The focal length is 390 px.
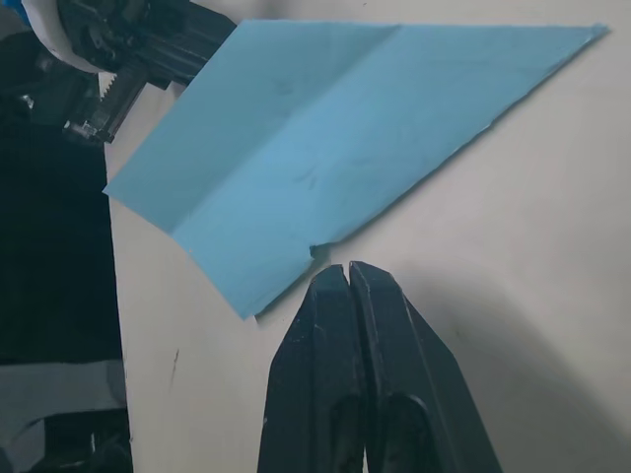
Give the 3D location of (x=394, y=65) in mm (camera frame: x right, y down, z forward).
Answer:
(28, -60, 137)

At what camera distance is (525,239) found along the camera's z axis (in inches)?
4.00

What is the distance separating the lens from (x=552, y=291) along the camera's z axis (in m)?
0.10

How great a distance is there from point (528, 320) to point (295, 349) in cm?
6.5

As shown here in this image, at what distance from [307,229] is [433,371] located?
0.09 metres

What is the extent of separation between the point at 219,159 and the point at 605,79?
143 millimetres

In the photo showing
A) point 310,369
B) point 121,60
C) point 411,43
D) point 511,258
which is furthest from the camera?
point 121,60

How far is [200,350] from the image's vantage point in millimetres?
166

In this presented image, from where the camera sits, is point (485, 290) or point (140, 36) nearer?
point (485, 290)

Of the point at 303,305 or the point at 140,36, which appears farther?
the point at 140,36

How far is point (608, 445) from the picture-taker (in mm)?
81

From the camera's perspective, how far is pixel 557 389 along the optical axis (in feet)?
0.29

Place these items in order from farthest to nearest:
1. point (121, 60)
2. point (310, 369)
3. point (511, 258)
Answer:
point (121, 60) > point (511, 258) > point (310, 369)

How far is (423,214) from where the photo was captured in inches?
4.68

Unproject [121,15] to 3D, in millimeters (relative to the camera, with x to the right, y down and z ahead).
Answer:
(-86, -96, 168)

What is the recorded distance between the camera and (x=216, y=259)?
0.536 feet

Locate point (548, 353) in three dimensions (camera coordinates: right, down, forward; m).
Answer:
(0.056, 0.029, 0.092)

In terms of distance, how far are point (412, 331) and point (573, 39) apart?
9.7 centimetres

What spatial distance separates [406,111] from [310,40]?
0.181 ft

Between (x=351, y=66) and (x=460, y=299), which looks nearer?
(x=460, y=299)

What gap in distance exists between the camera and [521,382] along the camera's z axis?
0.306ft

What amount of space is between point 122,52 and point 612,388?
22.0 cm

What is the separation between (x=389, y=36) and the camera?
14.1 centimetres
